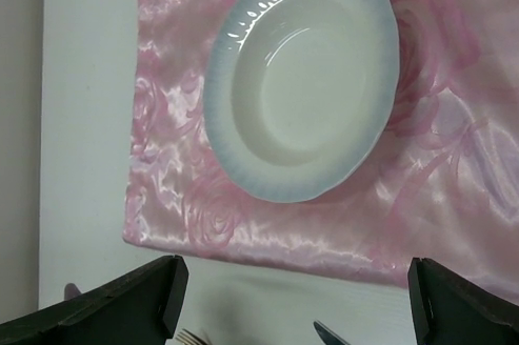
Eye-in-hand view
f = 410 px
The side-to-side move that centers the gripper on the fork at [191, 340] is 13.2 cm to the left.
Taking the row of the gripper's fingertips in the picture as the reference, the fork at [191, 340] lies below it.
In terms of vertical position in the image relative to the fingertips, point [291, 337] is further down.
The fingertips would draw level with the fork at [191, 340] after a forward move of 11.0 cm.
